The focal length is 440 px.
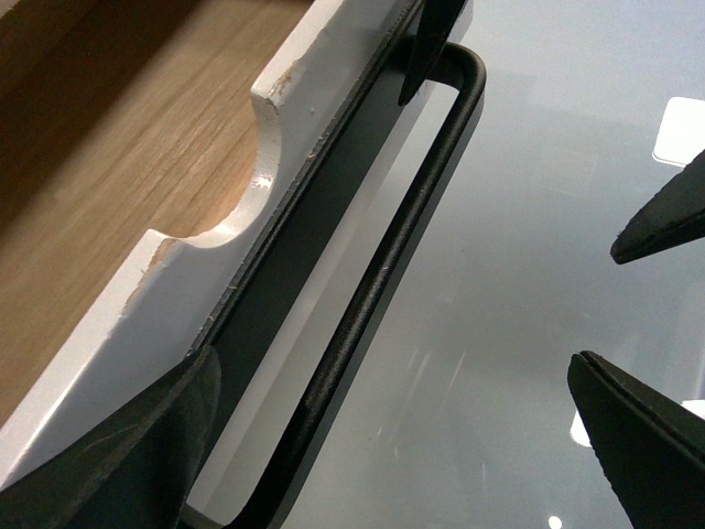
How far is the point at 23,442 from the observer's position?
0.079 meters

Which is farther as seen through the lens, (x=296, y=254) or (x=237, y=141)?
(x=237, y=141)

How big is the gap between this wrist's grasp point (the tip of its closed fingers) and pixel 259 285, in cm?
4.0

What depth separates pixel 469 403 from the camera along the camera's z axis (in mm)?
256

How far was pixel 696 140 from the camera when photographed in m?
0.299

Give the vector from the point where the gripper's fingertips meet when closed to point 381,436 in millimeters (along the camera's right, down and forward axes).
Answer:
(9, 76, 157)

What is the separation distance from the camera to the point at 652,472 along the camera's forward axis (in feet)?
0.250

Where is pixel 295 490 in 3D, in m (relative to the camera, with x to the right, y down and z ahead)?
(-0.013, 0.051, 0.101)

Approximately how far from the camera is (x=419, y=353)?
27.6cm

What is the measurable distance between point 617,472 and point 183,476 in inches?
3.33

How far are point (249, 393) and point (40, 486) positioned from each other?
2.71 inches

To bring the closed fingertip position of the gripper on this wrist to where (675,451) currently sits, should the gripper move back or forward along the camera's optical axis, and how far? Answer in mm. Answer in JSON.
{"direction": "back", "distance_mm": 31}

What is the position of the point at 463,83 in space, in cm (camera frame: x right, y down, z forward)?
(3.6, -6.1, 14.2)

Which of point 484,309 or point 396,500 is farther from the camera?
point 484,309

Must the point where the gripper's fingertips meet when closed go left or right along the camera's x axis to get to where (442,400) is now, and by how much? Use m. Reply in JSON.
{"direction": "right", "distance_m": 0.044}

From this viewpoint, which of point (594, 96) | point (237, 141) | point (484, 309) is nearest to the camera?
point (237, 141)

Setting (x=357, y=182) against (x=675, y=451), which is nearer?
(x=675, y=451)

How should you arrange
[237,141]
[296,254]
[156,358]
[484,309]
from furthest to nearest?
1. [484,309]
2. [237,141]
3. [296,254]
4. [156,358]

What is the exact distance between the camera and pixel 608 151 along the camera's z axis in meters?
0.311

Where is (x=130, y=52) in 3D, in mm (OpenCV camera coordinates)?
(-115, -113, 226)

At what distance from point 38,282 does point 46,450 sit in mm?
127

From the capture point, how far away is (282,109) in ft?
0.353

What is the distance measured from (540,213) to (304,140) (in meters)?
0.232

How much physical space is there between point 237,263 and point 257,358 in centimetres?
3.0

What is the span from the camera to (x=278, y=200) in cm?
11.8

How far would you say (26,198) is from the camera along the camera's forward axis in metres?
0.199
